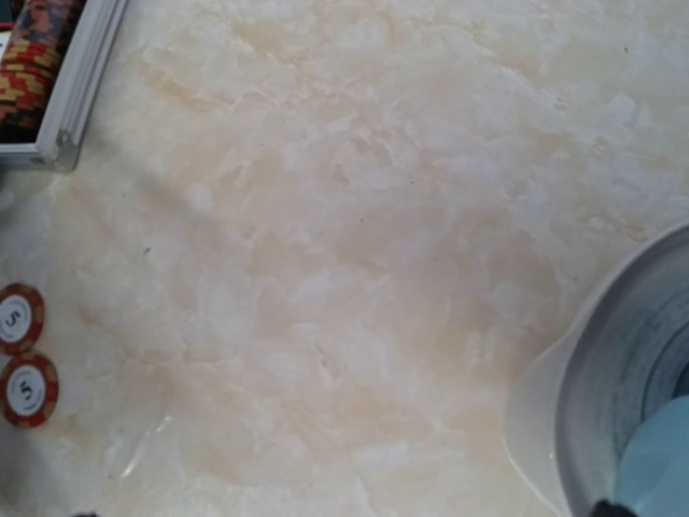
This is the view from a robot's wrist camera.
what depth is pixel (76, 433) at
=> 25.5 cm
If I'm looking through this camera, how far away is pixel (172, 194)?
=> 27.9 cm
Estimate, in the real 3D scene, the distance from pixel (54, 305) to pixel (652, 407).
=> 29.4 cm
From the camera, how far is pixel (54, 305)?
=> 27.5 cm
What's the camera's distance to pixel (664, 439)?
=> 16.1 cm
